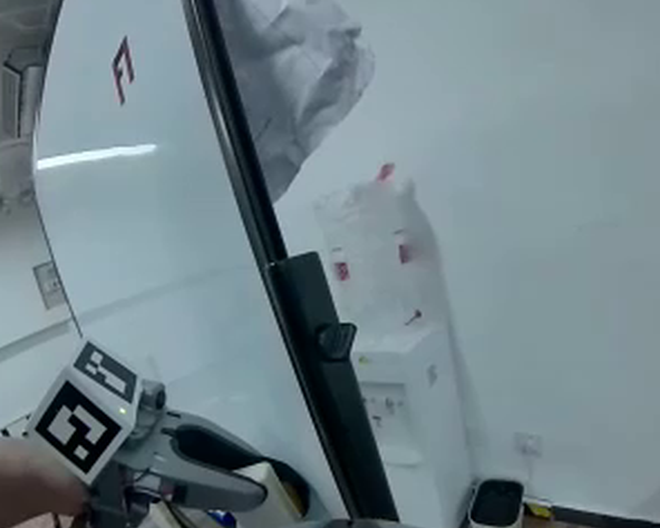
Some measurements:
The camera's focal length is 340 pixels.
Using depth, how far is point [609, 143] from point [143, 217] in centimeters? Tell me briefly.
Straight line: 100.1 cm.

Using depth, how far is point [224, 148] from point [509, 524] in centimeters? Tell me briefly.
Straight line: 125.6 cm.

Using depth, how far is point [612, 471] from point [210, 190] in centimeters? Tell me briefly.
Straight line: 131.5 cm.

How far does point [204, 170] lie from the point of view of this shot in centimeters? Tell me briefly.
That's 25.3 cm.

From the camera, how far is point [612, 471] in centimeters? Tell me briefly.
74.2 cm.

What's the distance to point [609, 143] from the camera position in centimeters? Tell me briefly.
Roughly 71.8 cm.

